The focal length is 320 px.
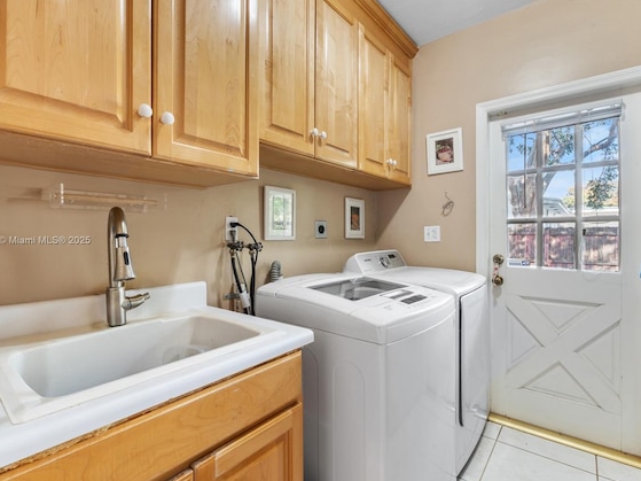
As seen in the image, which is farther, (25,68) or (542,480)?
(542,480)

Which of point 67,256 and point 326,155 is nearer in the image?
point 67,256

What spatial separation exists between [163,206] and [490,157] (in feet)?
6.48

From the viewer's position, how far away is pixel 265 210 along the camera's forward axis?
162cm

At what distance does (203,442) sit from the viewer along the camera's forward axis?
70cm

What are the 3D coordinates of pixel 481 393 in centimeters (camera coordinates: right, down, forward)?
(90, 86, 185)

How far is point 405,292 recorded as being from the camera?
4.62 feet

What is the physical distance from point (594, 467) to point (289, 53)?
2.50 meters

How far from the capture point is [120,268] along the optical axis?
3.13 ft

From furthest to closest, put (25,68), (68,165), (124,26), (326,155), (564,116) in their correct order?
(564,116)
(326,155)
(68,165)
(124,26)
(25,68)

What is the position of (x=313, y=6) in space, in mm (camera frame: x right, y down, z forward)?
(-33, -1054, 1455)

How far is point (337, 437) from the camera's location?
1170 mm

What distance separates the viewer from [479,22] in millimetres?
2098

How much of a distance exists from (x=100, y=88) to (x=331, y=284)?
115 cm

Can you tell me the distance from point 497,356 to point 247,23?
227cm

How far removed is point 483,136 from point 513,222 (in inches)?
22.9

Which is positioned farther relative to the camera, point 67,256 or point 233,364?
point 67,256

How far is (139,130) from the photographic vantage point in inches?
32.5

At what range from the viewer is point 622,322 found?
178 cm

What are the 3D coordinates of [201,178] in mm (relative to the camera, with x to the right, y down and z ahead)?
(-438, -227, 1168)

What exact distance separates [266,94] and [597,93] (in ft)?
6.05

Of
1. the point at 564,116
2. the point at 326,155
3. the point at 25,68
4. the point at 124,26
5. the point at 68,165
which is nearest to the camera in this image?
the point at 25,68

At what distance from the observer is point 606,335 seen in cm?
183
